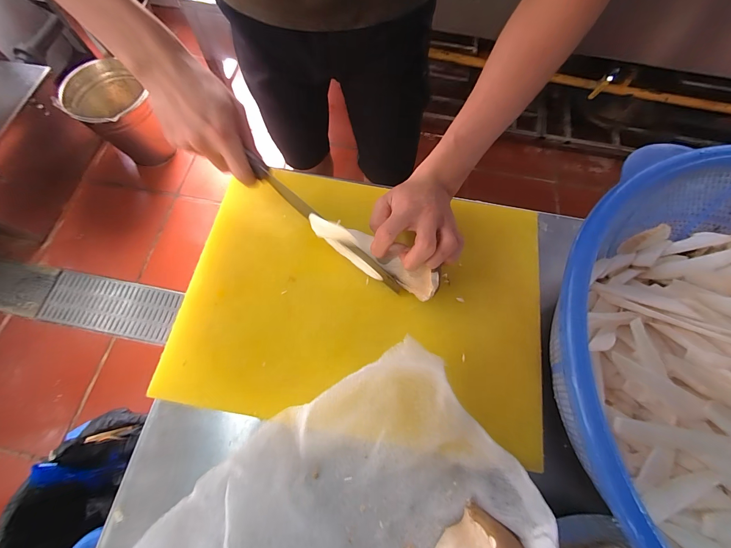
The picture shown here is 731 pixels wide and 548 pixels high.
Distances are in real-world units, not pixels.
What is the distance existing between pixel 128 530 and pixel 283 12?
2.109 ft

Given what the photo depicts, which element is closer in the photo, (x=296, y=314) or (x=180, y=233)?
(x=296, y=314)

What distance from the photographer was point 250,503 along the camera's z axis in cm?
27.4

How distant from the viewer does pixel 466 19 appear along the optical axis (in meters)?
0.968

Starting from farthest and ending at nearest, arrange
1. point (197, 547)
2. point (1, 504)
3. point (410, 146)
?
point (1, 504) → point (410, 146) → point (197, 547)

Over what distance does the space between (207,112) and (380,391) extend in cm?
32.5

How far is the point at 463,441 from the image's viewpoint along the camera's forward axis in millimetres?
301

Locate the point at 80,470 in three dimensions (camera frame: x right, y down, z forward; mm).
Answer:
(-595, 410, 651)

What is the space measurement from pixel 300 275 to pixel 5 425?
1477 mm

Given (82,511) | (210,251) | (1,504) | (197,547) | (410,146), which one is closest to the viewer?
(197,547)

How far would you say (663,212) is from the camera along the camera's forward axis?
0.346 meters

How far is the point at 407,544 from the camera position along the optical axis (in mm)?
294

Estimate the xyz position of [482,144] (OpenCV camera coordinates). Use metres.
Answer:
(0.133, -0.147, 0.354)

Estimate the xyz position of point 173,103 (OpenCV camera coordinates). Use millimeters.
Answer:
(-189, -168, 308)

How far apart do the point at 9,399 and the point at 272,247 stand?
4.802 ft

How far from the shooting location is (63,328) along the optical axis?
1.237 m

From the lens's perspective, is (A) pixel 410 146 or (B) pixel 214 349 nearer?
(B) pixel 214 349

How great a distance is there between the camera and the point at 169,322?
1.260 meters

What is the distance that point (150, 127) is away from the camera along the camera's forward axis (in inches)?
53.83

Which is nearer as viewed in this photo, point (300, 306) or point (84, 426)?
point (300, 306)

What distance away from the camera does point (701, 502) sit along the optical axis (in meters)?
0.271

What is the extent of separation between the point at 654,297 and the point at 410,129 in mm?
475

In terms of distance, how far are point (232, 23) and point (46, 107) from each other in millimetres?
1278
